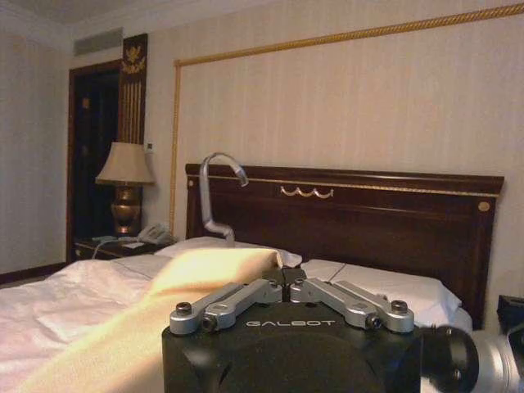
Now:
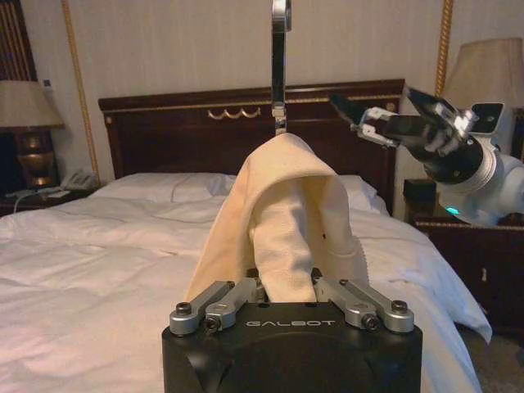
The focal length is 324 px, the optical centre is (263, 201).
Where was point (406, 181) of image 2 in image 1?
[501, 297]
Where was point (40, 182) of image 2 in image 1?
[123, 230]
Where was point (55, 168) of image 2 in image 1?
[139, 219]
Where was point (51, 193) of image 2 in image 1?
[128, 243]
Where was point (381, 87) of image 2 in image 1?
[473, 183]
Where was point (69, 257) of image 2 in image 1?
[110, 318]
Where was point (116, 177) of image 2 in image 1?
[187, 236]
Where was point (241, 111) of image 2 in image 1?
[313, 191]
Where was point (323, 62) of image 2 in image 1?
[407, 151]
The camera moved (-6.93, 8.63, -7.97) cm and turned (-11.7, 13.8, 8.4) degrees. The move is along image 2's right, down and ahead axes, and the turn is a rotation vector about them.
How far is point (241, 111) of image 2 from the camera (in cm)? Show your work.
Match in image 1: (313, 191)
Lens distortion: small
With the camera's turn undone = (313, 191) rotated by (11.7, -13.8, -8.4) degrees = (228, 122)
Shift in x = 228 - 241 = -13 px
Pixels from centre = 228 - 263 = -35 px
Depth = (focal length * move right - pixels from centre * move ahead) / shift = (324 * (-6.93) - (-35) * (-7.97)) / (-13) = (-2245.32 - 278.95) / (-13) = -2524.27 / (-13) = 194.2 cm
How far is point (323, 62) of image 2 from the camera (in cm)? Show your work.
Match in image 1: (407, 151)
Lens distortion: small
With the camera's turn undone = (407, 151) rotated by (11.7, -13.8, -8.4) degrees = (313, 71)
Shift in x = 313 - 323 = -10 px
Pixels from centre = 313 - 263 = 50 px
Depth = (focal length * move right - pixels from centre * move ahead) / shift = (324 * (-6.93) - 50 * (-7.97)) / (-10) = (-2245.32 - (-398.5)) / (-10) = -1846.82 / (-10) = 184.7 cm
